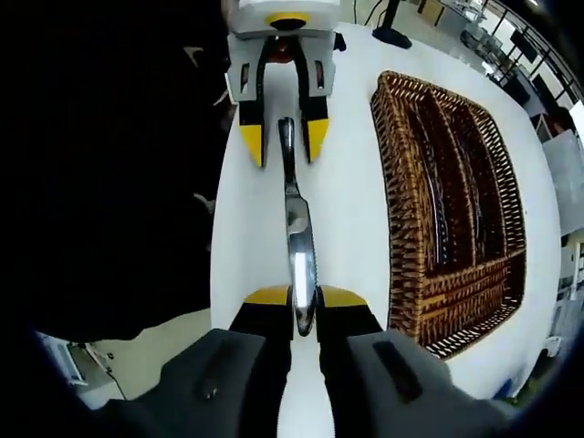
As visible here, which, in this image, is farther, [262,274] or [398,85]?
[398,85]

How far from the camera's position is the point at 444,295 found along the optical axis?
0.163 metres

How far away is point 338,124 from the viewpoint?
0.226 meters

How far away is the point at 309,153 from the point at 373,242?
0.112m

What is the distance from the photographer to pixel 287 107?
0.762 ft

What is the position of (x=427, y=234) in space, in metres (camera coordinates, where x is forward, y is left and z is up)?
(0.184, -0.142, -0.037)

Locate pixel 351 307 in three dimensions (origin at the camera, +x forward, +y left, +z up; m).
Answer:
(0.086, -0.025, -0.054)

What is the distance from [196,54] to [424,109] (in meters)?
0.759

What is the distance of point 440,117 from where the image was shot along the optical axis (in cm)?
18.9

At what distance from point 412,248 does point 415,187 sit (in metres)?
0.054

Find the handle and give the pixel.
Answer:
(285, 136)

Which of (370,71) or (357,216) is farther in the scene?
(370,71)

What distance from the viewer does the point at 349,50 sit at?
0.282 metres

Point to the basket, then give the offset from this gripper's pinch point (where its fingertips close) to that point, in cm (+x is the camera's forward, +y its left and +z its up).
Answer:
[401, 209], offset (4.2, -8.5, 4.9)

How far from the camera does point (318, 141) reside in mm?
180

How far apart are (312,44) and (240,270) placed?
22.0 centimetres

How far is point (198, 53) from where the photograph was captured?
48.0 cm

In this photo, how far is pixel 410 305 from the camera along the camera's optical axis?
0.135 meters
